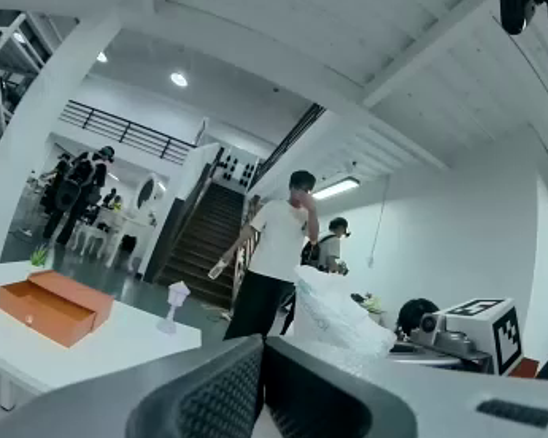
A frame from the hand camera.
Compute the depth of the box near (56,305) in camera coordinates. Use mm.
507

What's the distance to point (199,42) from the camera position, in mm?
1648

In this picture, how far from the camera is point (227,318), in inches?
112.6

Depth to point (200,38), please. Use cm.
164.4

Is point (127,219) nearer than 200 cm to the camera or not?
No

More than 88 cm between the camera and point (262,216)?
Yes

